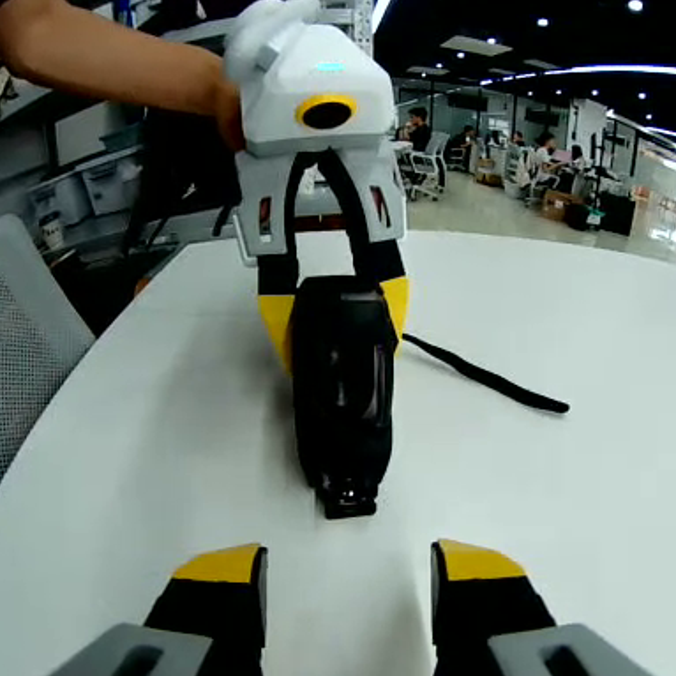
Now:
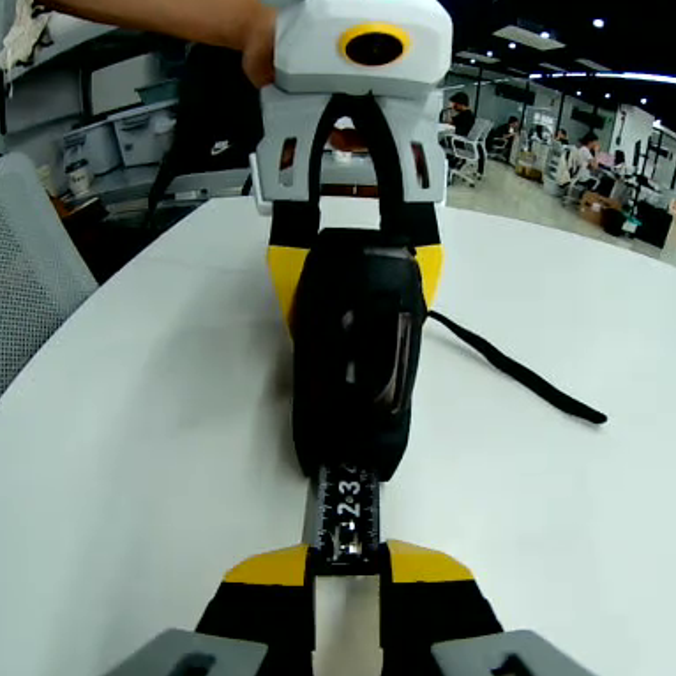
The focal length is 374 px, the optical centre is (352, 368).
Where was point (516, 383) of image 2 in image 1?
[484, 388]
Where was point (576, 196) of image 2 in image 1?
[538, 196]
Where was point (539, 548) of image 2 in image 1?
[519, 524]
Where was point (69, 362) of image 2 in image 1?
[80, 412]
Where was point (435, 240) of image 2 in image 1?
[400, 273]
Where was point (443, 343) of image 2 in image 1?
[415, 359]
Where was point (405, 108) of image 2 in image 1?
[361, 156]
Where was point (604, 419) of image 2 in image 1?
[567, 408]
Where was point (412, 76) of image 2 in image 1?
[363, 130]
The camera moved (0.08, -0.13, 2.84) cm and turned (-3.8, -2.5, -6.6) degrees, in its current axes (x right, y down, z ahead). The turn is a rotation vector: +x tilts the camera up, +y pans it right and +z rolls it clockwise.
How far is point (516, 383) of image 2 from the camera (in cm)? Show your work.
In image 1: (484, 388)
Lens distortion: too large to triangulate
Depth by eye ~ 20.6 cm
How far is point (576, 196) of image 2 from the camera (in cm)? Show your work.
In image 1: (538, 196)
Lens distortion: too large to triangulate
Depth by eye ~ 373.9 cm
